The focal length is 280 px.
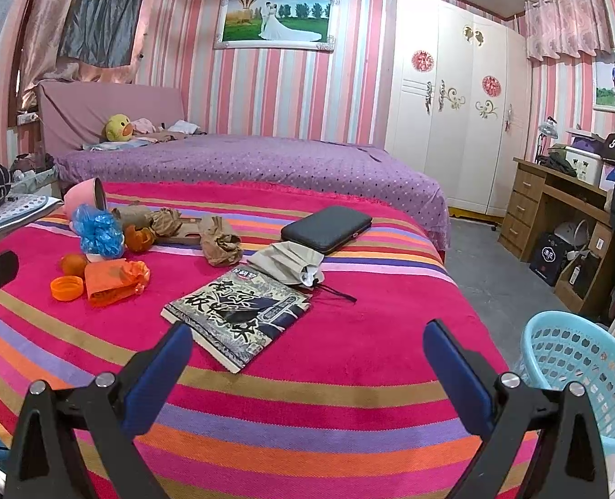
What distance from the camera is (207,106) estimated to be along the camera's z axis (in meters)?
2.777

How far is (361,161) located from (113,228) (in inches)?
49.46

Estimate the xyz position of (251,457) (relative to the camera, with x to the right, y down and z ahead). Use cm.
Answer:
(-3.3, 12.3, 13.0)

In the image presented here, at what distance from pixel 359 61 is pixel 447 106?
109.6 cm

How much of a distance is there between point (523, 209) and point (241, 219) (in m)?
2.203

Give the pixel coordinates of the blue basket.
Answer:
(587, 377)

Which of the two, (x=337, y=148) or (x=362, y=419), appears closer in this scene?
(x=362, y=419)

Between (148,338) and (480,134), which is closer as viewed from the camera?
(148,338)

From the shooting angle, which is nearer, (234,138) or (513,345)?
(513,345)

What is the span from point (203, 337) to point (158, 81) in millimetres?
3170

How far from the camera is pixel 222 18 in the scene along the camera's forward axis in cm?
227.1

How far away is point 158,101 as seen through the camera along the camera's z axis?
227.2 centimetres

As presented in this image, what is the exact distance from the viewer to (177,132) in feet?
7.563

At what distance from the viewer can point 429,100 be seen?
208.1cm

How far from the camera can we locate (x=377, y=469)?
12.7 cm

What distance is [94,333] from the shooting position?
18.6cm

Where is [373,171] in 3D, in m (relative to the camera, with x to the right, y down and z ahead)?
(0.289, -0.340, 1.169)

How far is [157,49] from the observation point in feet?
6.691
